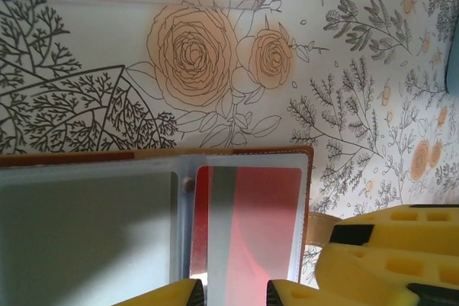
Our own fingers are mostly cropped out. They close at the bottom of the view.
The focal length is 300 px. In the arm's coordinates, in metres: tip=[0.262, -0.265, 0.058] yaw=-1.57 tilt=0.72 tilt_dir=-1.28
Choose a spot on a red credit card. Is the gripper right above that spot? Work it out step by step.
Red credit card: pixel (248, 236)
Where the gripper would land: (180, 252)
Gap right in the image ≈ 0.033 m
Gap up in the image ≈ -0.002 m
Image right, in the arm's axes = (cos(yaw), sin(yaw)) = (cos(-1.57), sin(-1.57)) = (0.001, -1.000)
Image up, in the arm's axes = (-sin(yaw), cos(yaw)) = (1.000, 0.001)
Move = gap right × image right + gap up × image up = 0.033 × (0.001, -1.000) + (-0.002) × (1.000, 0.001) = (-0.002, -0.033) m
New position = tip + move = (0.262, -0.265) + (-0.002, -0.033) = (0.260, -0.298) m
Distance to move = √((-0.002)² + (-0.033)²) = 0.033 m
Lined up (within 0.02 m)? 0.033 ≥ 0.02, so no
